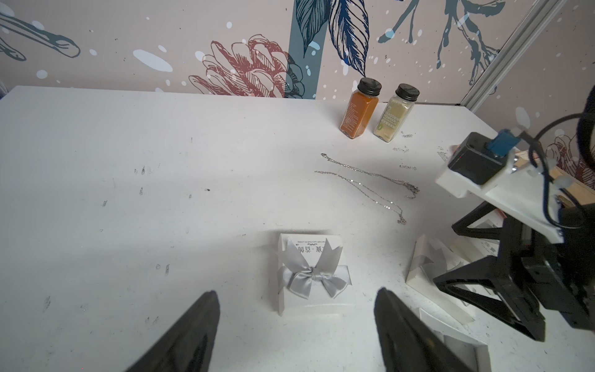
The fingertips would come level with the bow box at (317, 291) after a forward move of 8 cm.
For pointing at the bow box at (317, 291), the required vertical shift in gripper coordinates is down.
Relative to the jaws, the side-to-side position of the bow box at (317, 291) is 2 cm right.
